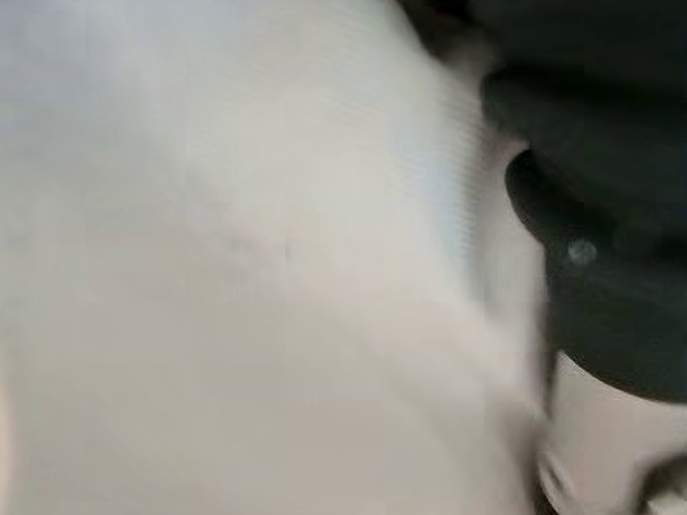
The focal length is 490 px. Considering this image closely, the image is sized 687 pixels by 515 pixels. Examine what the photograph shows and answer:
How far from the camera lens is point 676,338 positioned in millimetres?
131

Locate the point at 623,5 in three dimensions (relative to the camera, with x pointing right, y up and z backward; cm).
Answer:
(5.7, 5.1, -9.9)

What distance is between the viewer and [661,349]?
0.137 meters

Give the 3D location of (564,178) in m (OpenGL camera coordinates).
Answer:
(0.060, 0.022, -0.130)

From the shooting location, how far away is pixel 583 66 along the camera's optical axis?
0.112 meters

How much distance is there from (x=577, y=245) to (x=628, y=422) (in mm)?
112

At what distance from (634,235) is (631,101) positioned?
0.034 metres

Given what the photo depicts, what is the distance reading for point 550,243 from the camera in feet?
0.454

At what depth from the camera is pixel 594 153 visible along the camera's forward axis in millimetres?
117

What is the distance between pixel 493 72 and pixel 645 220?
0.252 ft

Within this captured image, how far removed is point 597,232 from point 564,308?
0.034 m

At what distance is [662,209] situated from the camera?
4.45 inches

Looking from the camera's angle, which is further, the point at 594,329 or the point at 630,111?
the point at 594,329

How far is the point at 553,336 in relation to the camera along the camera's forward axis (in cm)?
16.4

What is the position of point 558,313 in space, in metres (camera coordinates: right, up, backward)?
(0.072, -0.019, -0.156)

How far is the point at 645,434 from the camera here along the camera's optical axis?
0.194 metres

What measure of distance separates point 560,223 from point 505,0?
0.190 ft

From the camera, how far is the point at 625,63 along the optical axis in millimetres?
104
